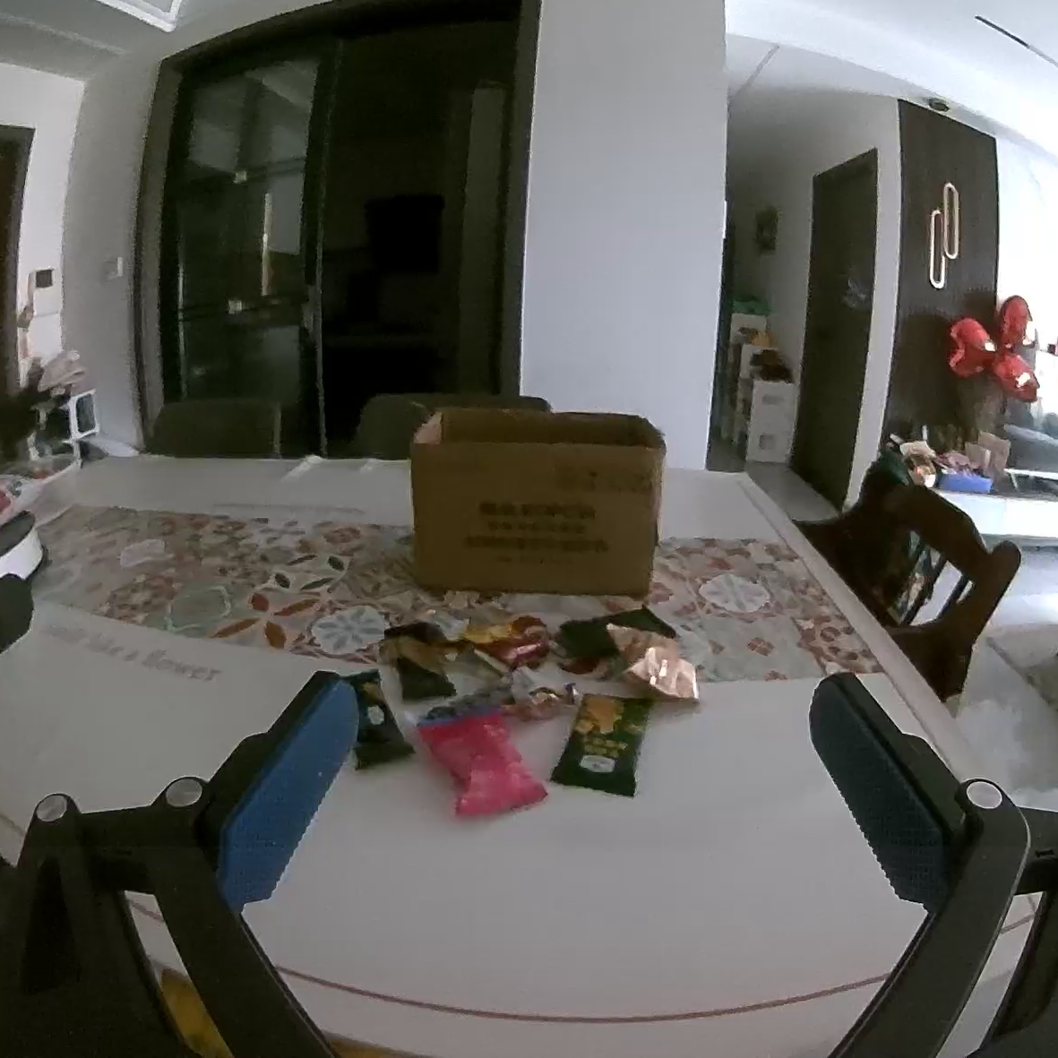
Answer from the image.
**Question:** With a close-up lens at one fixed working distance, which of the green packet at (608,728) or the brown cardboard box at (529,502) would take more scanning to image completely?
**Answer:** the brown cardboard box

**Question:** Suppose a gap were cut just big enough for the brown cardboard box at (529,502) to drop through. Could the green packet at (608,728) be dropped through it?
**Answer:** yes

